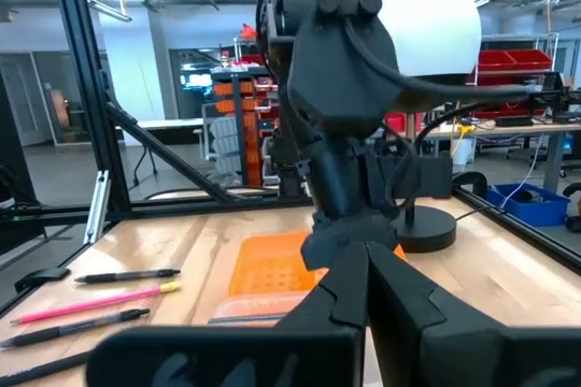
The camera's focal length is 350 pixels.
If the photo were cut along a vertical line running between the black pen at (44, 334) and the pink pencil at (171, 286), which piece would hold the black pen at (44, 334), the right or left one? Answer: left
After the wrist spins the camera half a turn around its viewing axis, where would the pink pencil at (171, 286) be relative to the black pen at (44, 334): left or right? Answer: left
